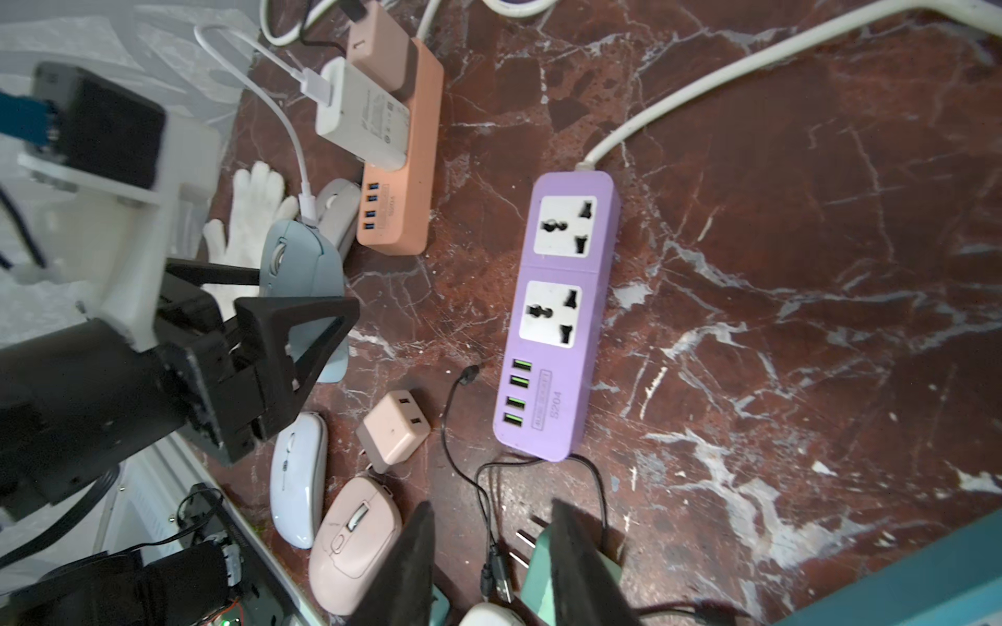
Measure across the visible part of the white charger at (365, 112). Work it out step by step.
Real size ≈ 4.9 cm
Opposite edges: (345, 148), (380, 87)
Size in the image = √((380 - 345)² + (148 - 87)²) = 70 px
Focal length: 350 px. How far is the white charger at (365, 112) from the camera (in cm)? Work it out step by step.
Depth = focal length · real size / size in the image = 350 · 4.9 / 70 = 24.5 cm
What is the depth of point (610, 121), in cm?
23.5
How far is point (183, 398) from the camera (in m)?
0.158
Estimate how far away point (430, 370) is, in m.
0.283
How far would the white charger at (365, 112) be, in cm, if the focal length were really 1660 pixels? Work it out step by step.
Depth = focal length · real size / size in the image = 1660 · 4.9 / 70 = 116.2 cm
